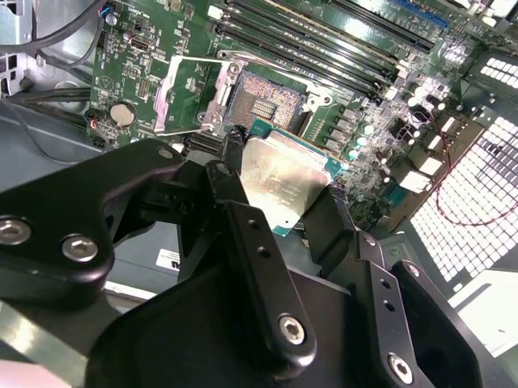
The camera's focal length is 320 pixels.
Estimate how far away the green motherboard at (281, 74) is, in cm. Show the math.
Physical size ≈ 27.1 cm
Opposite edges: (110, 18), (425, 121)
Apparent size = √((425 - 110)² + (121 - 18)²) = 331 px
Distance = focal length · physical size / apparent size = 320 · 27.1 / 331 = 26.2 cm
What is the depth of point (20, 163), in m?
0.244
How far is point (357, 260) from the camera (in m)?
0.105
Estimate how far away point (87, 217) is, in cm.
7.0
